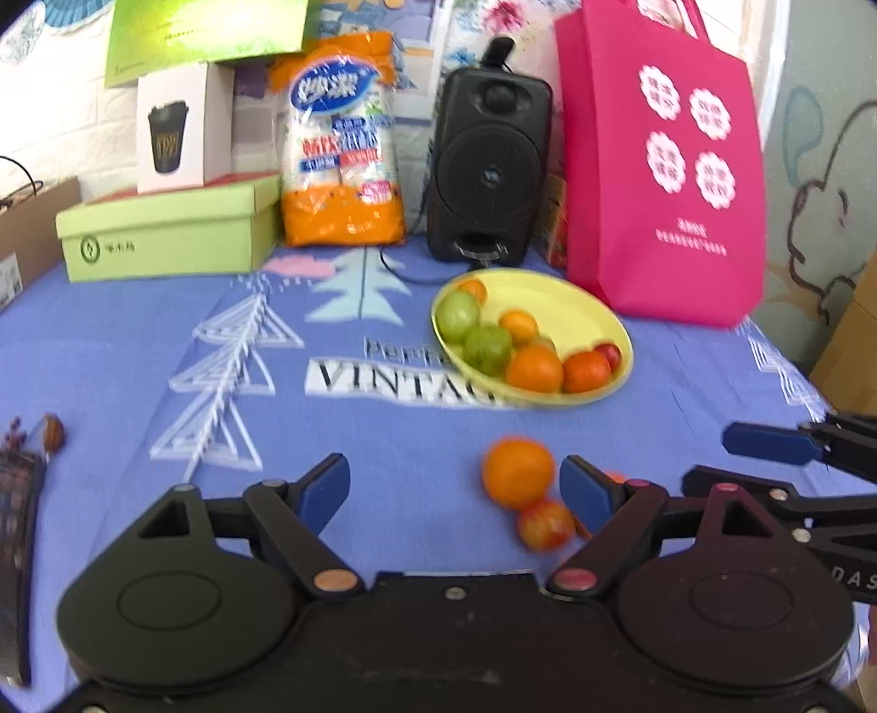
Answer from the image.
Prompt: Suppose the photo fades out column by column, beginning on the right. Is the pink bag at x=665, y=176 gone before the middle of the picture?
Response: yes

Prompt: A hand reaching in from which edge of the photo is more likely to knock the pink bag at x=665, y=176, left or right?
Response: right

